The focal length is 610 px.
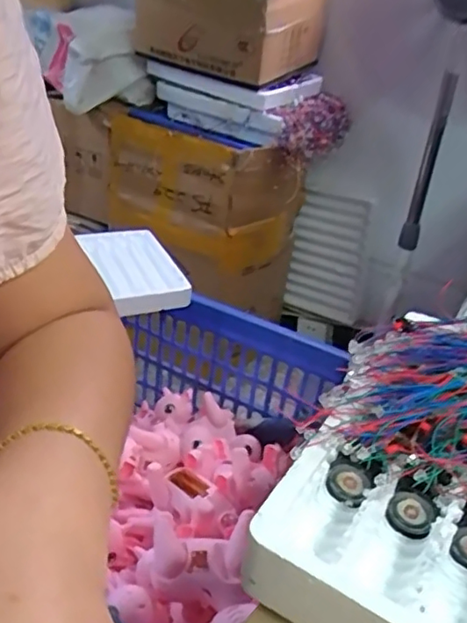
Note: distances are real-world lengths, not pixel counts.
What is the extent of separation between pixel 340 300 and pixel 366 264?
166 mm

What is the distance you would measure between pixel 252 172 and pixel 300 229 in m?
0.421

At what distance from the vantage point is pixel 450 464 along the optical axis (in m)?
0.319

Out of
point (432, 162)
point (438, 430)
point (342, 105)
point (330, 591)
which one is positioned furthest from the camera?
point (342, 105)

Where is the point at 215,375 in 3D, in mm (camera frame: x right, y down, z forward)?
(-35, 123, 1170)

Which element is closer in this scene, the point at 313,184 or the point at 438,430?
the point at 438,430

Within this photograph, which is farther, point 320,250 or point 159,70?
point 320,250

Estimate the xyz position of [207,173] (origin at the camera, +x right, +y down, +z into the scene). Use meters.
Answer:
(-0.057, -0.306, 1.340)

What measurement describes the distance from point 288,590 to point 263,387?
0.848 meters

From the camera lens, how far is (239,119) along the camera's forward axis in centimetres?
136.4

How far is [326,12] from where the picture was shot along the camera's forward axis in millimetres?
1354

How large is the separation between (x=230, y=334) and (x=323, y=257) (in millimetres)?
699

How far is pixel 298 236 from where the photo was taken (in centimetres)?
171.7

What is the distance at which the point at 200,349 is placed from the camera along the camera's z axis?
1.157 metres

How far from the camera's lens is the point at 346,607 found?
0.246 meters

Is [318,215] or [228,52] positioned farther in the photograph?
[318,215]

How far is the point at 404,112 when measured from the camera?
1070mm

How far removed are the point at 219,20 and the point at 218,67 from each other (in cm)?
9.4

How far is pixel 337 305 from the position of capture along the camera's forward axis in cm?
174.8

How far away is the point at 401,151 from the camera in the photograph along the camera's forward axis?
51.98 inches

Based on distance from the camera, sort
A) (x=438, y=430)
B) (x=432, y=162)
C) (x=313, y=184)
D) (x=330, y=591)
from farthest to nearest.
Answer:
1. (x=313, y=184)
2. (x=432, y=162)
3. (x=438, y=430)
4. (x=330, y=591)

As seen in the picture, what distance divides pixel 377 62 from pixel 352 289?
0.759m

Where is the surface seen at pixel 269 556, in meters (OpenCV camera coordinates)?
(0.015, 0.104, 0.260)
